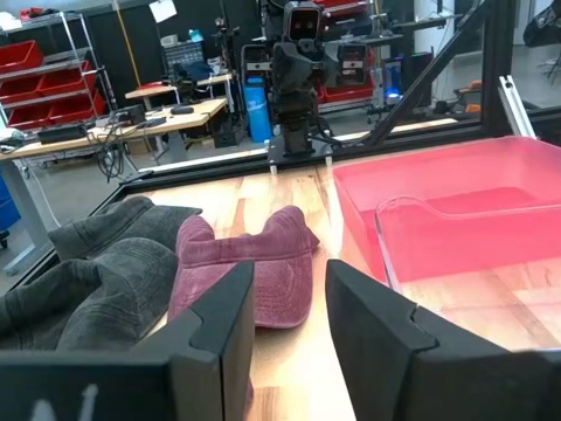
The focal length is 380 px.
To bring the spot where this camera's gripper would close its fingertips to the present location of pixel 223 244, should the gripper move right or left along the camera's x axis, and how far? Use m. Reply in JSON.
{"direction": "left", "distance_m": 0.059}

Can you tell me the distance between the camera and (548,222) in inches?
14.11

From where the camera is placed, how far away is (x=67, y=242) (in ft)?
1.635

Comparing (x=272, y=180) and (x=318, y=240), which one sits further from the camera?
(x=272, y=180)

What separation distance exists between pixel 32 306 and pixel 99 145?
197.6 centimetres

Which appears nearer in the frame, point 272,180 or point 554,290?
point 554,290

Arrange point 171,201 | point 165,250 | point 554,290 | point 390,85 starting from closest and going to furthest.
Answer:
point 554,290 < point 165,250 < point 171,201 < point 390,85

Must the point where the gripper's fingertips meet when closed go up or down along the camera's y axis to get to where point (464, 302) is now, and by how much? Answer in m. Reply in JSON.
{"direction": "down", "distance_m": 0.061}

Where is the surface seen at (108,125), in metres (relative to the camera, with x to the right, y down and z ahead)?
(-1.034, -0.507, 2.205)

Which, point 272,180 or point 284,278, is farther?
point 272,180

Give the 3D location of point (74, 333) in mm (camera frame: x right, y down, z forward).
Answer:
(-180, 107, 316)

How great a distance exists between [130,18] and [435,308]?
4823 millimetres

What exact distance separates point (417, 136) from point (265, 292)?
564 millimetres

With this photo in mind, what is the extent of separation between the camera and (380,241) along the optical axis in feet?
1.107

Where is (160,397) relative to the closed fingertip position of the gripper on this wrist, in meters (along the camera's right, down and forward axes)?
(-0.015, -0.003, -0.076)

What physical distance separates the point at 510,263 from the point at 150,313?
0.362 metres

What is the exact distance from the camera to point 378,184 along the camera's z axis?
1.708 feet

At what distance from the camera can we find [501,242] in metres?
0.364

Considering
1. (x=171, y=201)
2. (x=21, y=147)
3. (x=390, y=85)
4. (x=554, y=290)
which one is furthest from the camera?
(x=390, y=85)

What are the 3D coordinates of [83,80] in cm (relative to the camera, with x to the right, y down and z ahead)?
(-227.1, -150.2, 421.8)

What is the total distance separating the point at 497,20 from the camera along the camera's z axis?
2.148 feet

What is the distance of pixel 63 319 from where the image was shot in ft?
1.278

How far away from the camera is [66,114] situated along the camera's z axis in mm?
4410

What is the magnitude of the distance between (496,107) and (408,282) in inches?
19.63

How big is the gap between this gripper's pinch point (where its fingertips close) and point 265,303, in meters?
0.229

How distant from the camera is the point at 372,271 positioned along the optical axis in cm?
38.8

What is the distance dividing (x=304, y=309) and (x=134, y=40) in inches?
186.85
